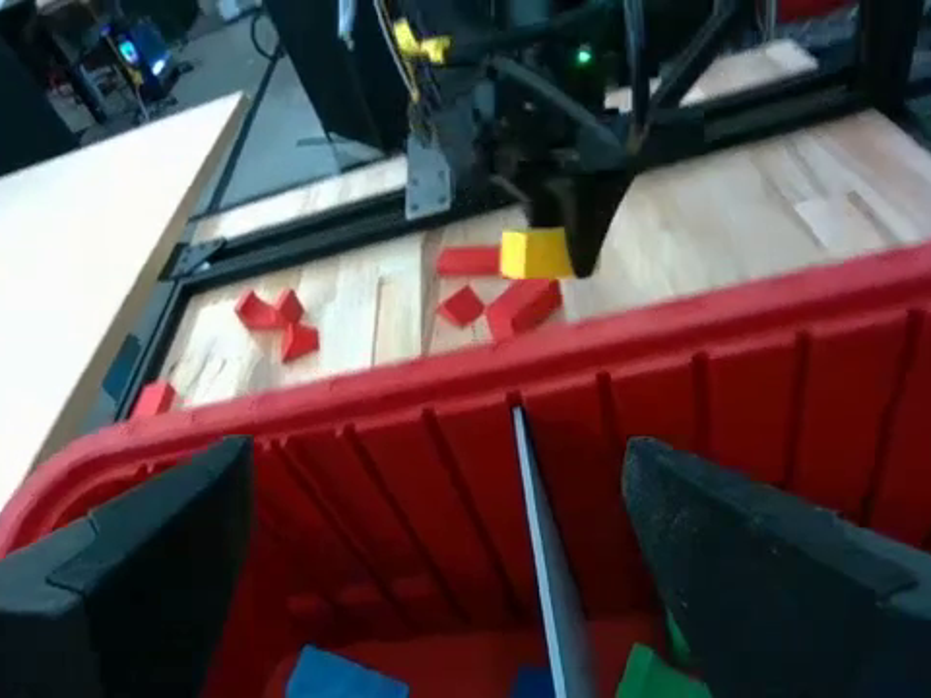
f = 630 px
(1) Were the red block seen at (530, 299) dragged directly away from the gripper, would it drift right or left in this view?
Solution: right
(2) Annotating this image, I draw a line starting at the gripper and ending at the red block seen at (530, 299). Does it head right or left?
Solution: right
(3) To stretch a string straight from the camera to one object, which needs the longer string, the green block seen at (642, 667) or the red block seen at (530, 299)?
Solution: the red block
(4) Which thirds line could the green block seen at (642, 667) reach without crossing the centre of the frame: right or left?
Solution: right
